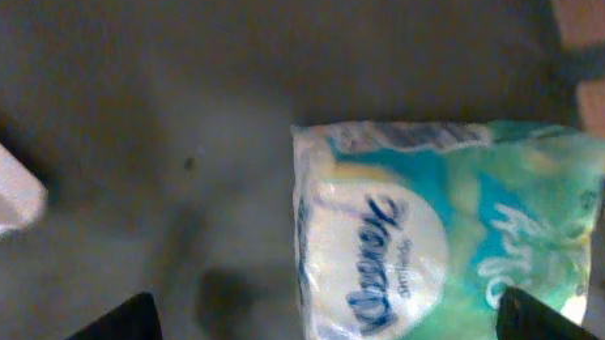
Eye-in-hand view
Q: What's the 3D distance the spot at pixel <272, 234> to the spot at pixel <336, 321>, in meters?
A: 0.033 m
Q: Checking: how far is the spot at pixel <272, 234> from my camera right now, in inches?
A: 4.4 in
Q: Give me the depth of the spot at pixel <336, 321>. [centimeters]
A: 8.7 cm
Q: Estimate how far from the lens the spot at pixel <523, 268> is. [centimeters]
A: 9.1 cm
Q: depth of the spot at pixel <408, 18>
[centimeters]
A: 10.9 cm
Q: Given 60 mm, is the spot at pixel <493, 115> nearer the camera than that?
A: no
